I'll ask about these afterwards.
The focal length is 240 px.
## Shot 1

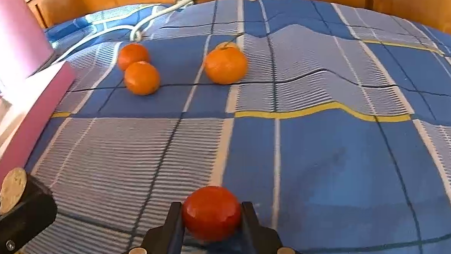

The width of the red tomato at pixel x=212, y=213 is 2.9 centimeters.
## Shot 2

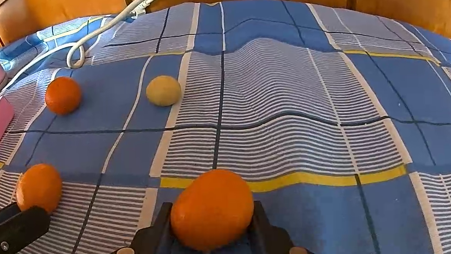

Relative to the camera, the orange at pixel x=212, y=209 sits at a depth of 9.5 centimeters.
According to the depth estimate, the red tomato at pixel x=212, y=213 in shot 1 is 10.7 centimeters from the camera.
